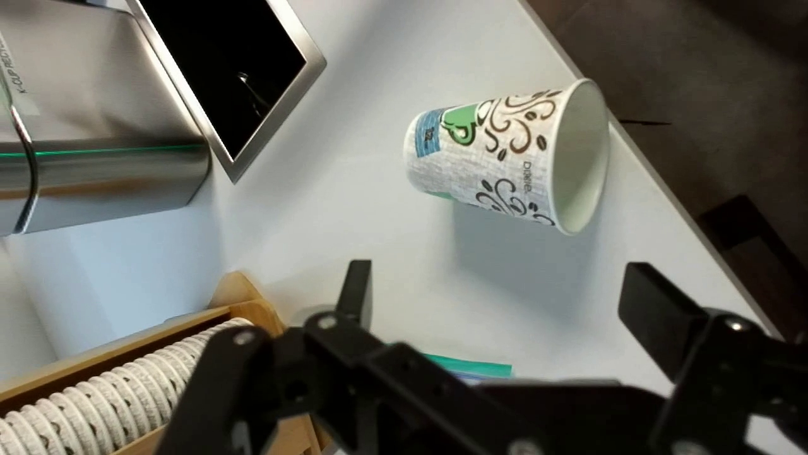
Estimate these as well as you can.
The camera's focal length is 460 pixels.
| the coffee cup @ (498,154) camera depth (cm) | 26 |
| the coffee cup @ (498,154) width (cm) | 7 |
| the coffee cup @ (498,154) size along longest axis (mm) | 125 |
